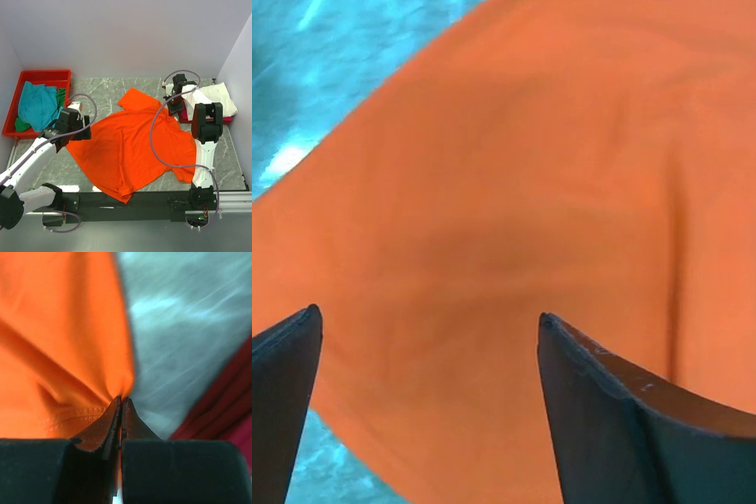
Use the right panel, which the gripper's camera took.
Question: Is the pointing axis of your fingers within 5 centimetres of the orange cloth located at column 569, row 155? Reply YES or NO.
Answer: NO

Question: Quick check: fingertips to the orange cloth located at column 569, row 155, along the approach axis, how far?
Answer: about 146 millimetres

